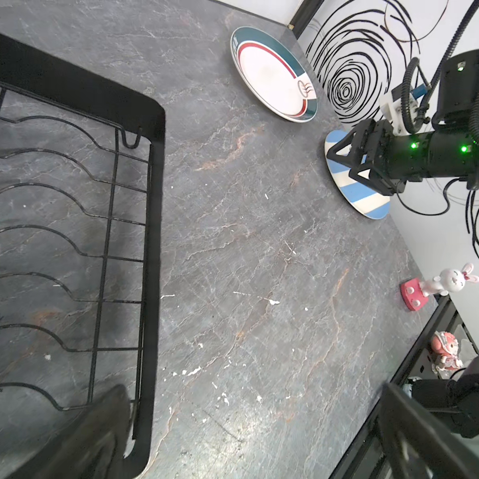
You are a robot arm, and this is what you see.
**Question:** Describe the move, relative to the hand, that would put the fingertips at the black dish rack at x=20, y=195.
**Answer:** Left: 0.198 metres, up: 0.019 metres and forward: 0.162 metres.

